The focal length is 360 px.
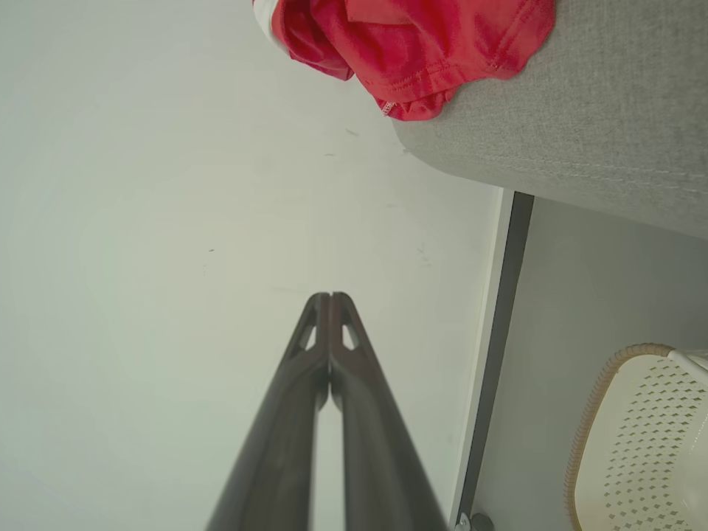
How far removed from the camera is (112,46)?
0.495 meters

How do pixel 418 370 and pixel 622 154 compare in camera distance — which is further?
pixel 418 370

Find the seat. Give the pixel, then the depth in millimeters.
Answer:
(647,125), 138 millimeters

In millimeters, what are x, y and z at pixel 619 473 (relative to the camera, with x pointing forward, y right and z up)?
(427, 343, -267)

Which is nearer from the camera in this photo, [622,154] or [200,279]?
[622,154]

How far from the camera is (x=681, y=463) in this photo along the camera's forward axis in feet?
1.348

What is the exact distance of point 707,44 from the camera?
0.108m

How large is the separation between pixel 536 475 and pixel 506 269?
423 millimetres

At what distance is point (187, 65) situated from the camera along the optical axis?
520mm

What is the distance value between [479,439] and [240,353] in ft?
2.070

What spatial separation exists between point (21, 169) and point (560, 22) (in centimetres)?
70.4

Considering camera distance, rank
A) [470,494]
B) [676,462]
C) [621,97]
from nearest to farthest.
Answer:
[621,97]
[676,462]
[470,494]

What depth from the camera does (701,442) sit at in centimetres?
39.4

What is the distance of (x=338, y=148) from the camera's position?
59.5 cm

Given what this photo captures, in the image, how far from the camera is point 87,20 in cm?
47.8

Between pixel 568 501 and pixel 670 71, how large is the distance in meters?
0.510

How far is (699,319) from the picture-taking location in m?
0.407

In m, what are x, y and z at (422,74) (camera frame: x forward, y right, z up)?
(0.247, 0.046, 0.128)
